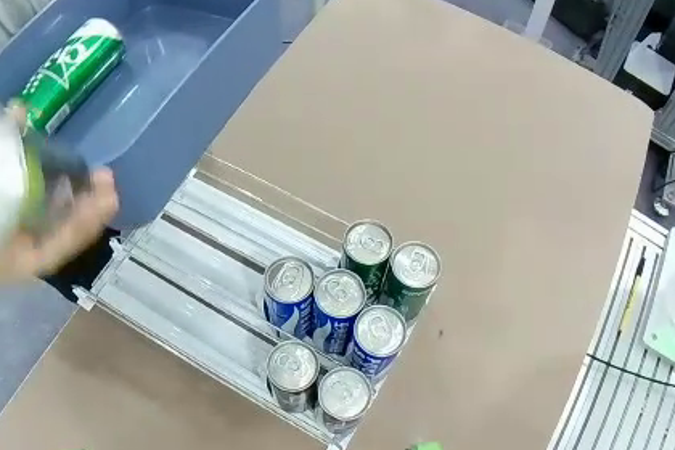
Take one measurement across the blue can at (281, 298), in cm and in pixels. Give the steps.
Physical span ≈ 4.7 cm
Endpoints: (264, 298), (312, 298)
Apparent span = 312 − 264 = 48 px
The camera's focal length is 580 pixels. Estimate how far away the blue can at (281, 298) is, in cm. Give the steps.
Distance = focal length × physical span ÷ apparent span = 580 × 4.7 ÷ 48 = 56.8 cm
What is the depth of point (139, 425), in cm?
66.4
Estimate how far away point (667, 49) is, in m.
1.639
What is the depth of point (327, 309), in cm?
55.6
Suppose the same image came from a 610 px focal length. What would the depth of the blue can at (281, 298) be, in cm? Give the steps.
Distance = focal length × physical span ÷ apparent span = 610 × 4.7 ÷ 48 = 59.7 cm
